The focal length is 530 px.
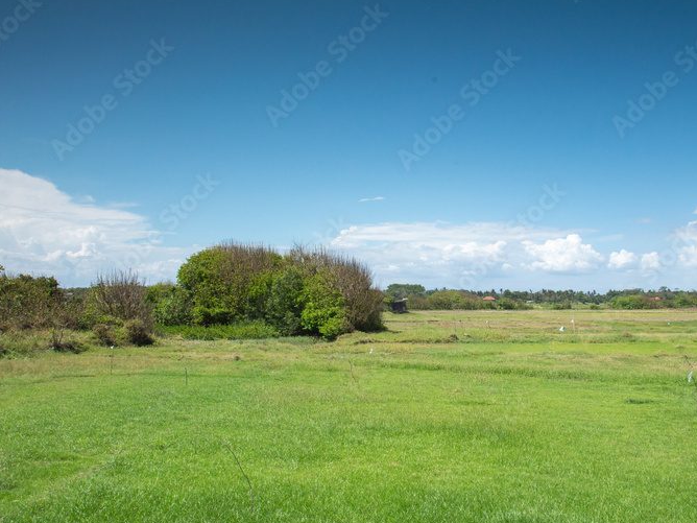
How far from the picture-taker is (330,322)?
161 ft

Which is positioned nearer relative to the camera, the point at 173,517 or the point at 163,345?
the point at 173,517

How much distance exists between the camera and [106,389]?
1999 centimetres

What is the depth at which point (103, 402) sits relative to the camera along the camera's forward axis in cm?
1733

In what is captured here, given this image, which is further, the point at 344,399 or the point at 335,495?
the point at 344,399

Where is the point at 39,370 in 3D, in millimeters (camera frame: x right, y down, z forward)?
(-13672, 4880, 24728)

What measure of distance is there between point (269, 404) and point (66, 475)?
25.0 ft

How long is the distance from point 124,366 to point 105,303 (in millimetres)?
17472

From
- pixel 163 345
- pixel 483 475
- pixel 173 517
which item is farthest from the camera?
pixel 163 345

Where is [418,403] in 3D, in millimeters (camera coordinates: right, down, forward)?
(2389, 4778, 17639)

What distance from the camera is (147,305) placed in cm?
4533

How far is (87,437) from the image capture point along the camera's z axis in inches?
508

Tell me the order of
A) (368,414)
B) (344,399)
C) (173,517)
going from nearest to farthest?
(173,517) < (368,414) < (344,399)

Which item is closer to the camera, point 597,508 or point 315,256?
point 597,508

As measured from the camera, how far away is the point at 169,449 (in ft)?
39.4

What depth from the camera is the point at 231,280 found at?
54.1 meters

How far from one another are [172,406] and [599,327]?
52.6 m

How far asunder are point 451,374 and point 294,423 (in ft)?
43.2

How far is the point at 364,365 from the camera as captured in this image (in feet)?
94.9

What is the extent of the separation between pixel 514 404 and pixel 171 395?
1185 centimetres

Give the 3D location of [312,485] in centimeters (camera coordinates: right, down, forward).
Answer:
(-63, 406, 959)

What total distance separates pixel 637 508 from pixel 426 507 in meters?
3.53

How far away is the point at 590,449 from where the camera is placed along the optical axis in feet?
39.5
